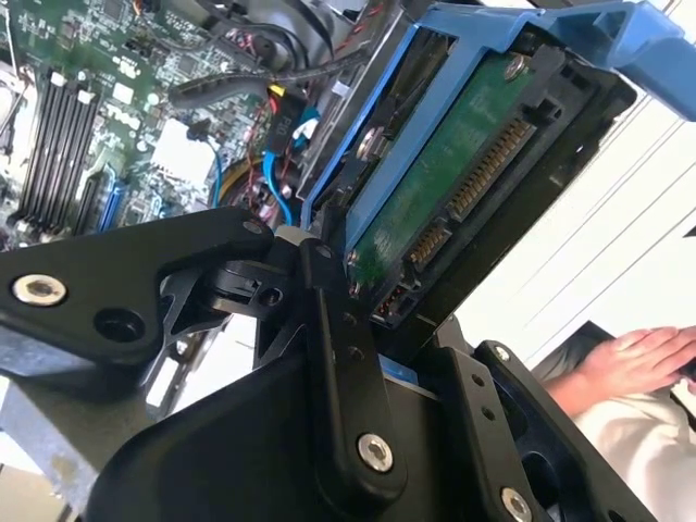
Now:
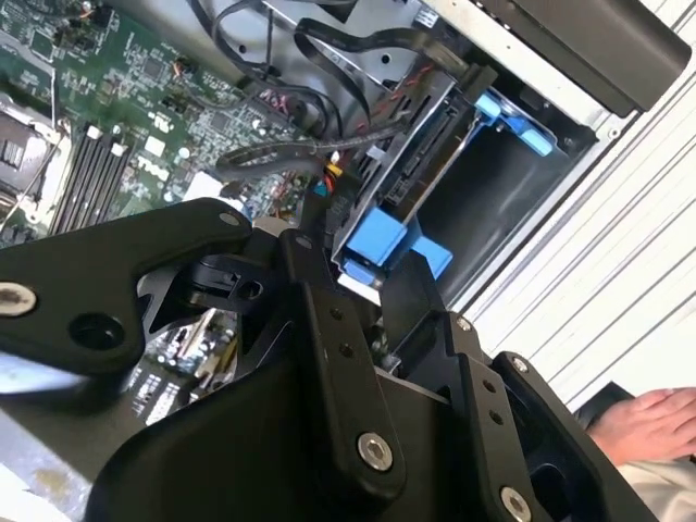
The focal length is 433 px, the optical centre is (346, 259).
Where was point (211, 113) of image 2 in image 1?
[178, 56]
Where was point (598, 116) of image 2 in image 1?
hidden
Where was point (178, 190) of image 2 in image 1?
[151, 139]
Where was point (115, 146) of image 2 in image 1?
[82, 93]
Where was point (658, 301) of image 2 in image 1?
[635, 240]
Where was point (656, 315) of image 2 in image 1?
[633, 254]
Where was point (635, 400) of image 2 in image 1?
[616, 341]
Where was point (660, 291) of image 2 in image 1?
[637, 230]
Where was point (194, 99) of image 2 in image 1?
[158, 41]
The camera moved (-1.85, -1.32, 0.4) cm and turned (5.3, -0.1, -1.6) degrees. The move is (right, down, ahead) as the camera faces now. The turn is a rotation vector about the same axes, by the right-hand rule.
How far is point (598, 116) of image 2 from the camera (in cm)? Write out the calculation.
Same point in image 1: hidden, so can't triangulate
Depth by eye ≈ 18.6 cm
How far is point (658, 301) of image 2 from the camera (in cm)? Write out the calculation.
Same point in image 1: (635, 240)
Lens distortion: small
Corrected for the turn = (635, 240) rotated by (-5.3, 0.1, 1.6) degrees = (636, 288)
Shift in x = 636 − 658 = -22 px
Pixels from centre = 636 − 346 = 290 px
Depth = (focal length × move right − pixels from centre × move ahead) / shift = (433 × (-1.85) − 290 × 0.4) / (-22) = (-801.05 − 116) / (-22) = -917.05 / (-22) = 41.7 cm
